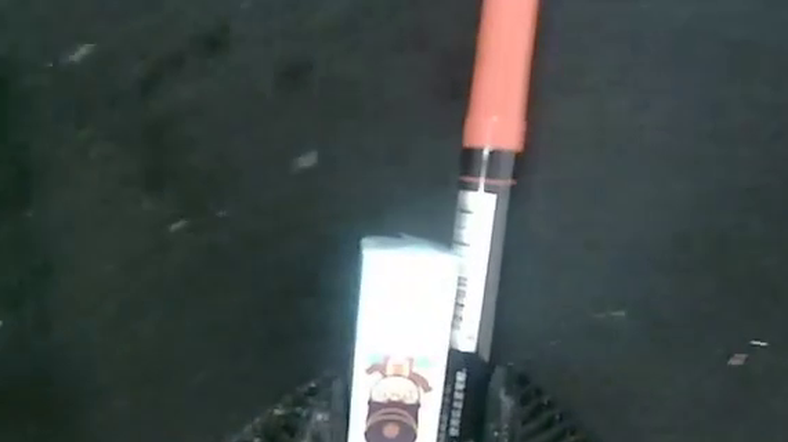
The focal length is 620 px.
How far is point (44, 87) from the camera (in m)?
0.11
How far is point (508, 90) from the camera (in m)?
0.10
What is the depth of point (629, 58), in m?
0.11
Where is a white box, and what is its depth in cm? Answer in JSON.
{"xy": [408, 272], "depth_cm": 10.2}
